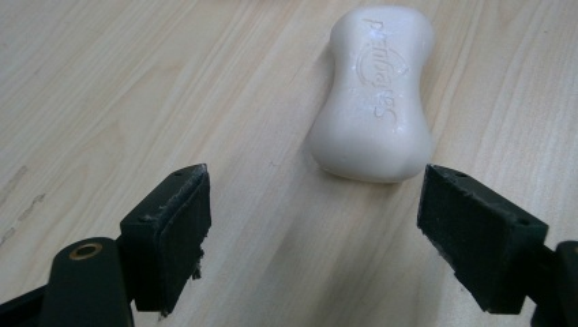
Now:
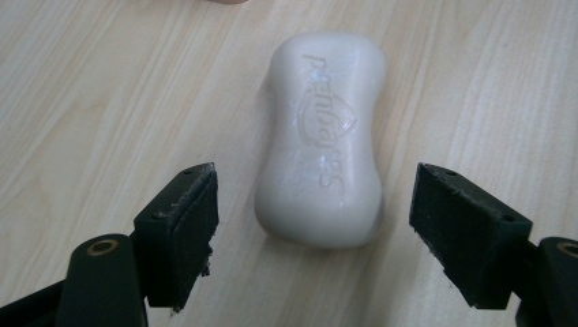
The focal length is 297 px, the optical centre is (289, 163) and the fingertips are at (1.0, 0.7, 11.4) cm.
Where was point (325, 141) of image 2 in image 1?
[381, 82]
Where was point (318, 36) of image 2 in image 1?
[377, 6]
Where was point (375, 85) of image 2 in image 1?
[425, 47]
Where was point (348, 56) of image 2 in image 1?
[403, 20]
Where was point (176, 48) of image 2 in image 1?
[246, 26]
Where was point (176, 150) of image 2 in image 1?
[238, 105]
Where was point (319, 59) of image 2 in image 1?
[377, 22]
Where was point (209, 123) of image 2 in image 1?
[269, 85]
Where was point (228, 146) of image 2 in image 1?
[285, 104]
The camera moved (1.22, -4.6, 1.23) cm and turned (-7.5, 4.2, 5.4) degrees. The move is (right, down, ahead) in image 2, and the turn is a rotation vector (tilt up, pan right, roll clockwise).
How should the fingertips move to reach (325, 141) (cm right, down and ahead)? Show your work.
In image 1: (381, 82)
Lens distortion: small
Without the rotation = (381, 82) rotated by (7.5, -4.2, -5.4) degrees = (351, 33)
Shift in y = 33 − 141 = -108 px
Pixels from centre = 33 − 163 = -130 px
Depth = (focal length × move down − pixels from centre × move ahead) / shift = (297 × (-4.6) − (-130) × 1.23) / (-108) = (-1366.2 − (-159.9)) / (-108) = -1206.3 / (-108) = 11.2 cm
Right of the camera = (x − centre x) × depth / focal length = (325 − 289) × 11.2 / 297 = 1.4 cm
Down from the camera = (y − centre y) × depth / focal length = (141 − 163) × 11.2 / 297 = -0.8 cm
Offset = (right, down, depth) − fingertips = (1.4, -0.8, 11.2) − (1.0, 0.7, 11.4) = (0.4, -1.5, -0.2) cm
Would closing now pinch that exact spot? maybe
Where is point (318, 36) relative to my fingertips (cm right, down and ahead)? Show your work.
In image 1: (377, 6)
Lens distortion: small
Without the rotation = (377, 6) rotated by (7.5, -4.2, -5.4) degrees = (342, -52)
Shift in y = -52 − 36 = -88 px
Pixels from centre = -52 − 163 = -215 px
Depth = (focal length × move down − pixels from centre × move ahead) / shift = (297 × (-4.6) − (-215) × 1.23) / (-88) = (-1366.2 − (-264.45)) / (-88) = -1101.75 / (-88) = 12.5 cm
Right of the camera = (x − centre x) × depth / focal length = (318 − 289) × 12.5 / 297 = 1.2 cm
Down from the camera = (y − centre y) × depth / focal length = (36 − 163) × 12.5 / 297 = -5.3 cm
Offset = (right, down, depth) − fingertips = (1.2, -5.3, 12.5) − (1.0, 0.7, 11.4) = (0.2, -6.0, 1.1) cm
Would closing now pinch that exact spot? no
